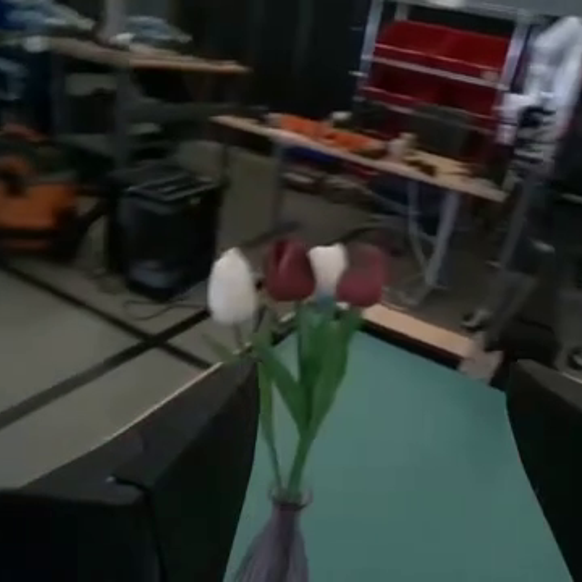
Scanning the photo bottom row first and moving up, which gets encountered earlier, the white tulip @ x=230, y=283 or the vase @ x=277, y=552?
(A) the white tulip
(B) the vase
(B)
In a 180-degree rotated copy of this photo, is the gripper to the right of the red tulip @ x=288, y=264?
(A) no
(B) yes
(A)
